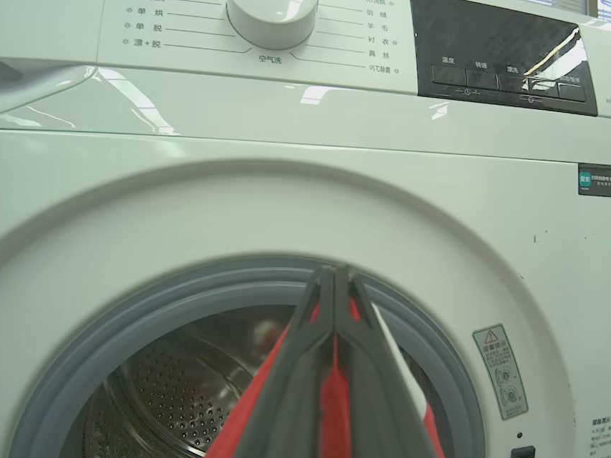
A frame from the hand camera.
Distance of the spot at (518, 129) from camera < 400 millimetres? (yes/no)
Yes
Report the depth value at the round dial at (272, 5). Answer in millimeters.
193 millimetres
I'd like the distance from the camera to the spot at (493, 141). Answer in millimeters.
219 millimetres
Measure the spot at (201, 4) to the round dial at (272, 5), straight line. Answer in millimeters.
42 millimetres
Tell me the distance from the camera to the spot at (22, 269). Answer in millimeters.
193 millimetres
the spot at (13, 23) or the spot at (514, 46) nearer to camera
The spot at (13, 23)
